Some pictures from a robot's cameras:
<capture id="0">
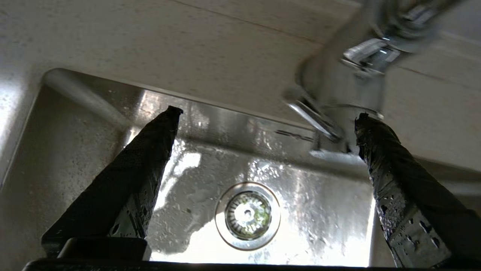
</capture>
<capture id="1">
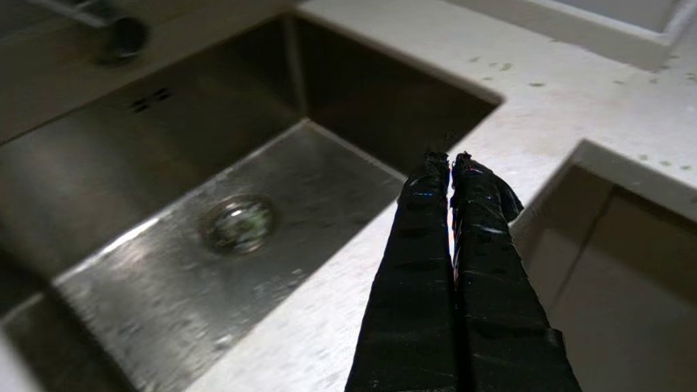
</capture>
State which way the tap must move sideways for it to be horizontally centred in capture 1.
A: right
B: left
A
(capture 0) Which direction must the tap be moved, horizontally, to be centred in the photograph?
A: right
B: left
B
